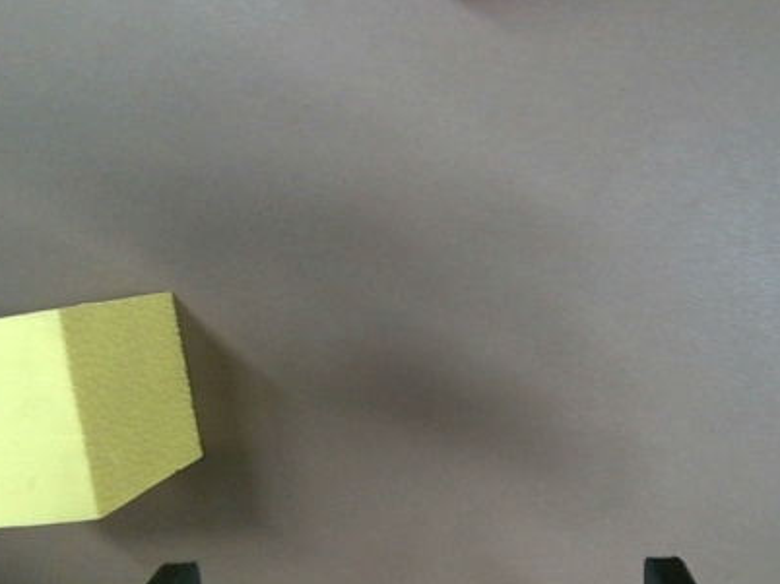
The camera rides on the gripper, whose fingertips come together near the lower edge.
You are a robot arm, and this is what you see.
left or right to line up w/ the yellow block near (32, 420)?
left
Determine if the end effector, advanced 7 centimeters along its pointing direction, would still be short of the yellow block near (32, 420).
no
